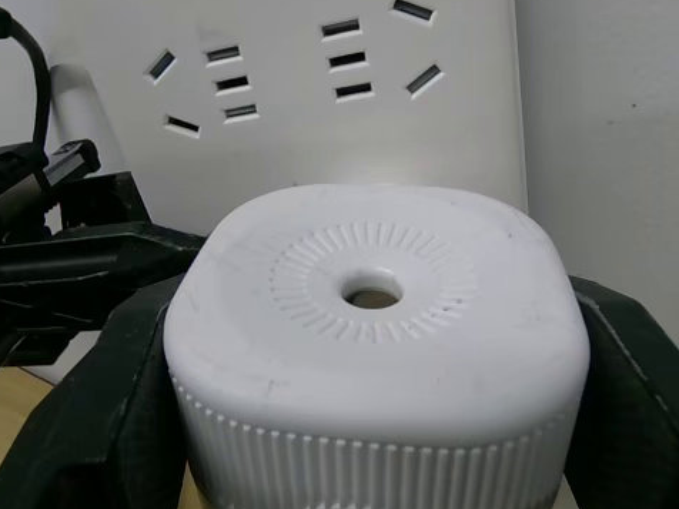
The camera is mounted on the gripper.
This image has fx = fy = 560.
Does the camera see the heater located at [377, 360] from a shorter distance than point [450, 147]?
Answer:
Yep
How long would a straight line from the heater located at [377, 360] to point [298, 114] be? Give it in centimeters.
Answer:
6.2
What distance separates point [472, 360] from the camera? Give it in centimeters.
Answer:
6.6
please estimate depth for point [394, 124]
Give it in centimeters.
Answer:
11.3
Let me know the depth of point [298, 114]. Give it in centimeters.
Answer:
11.2
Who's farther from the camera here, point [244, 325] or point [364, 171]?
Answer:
point [364, 171]
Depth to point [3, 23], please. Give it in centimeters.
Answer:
17.8
